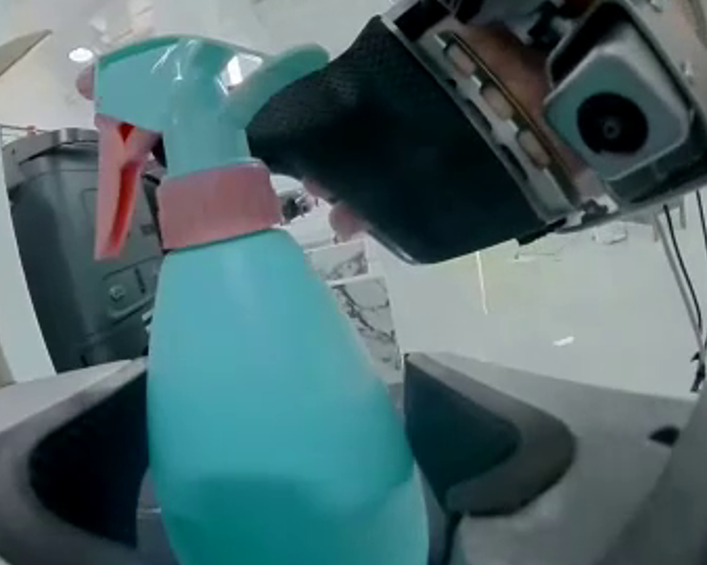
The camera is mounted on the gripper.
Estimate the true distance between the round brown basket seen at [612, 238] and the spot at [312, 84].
There isn't a round brown basket in this view.
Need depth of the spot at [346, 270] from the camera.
It's roughly 1053 mm from the lens.
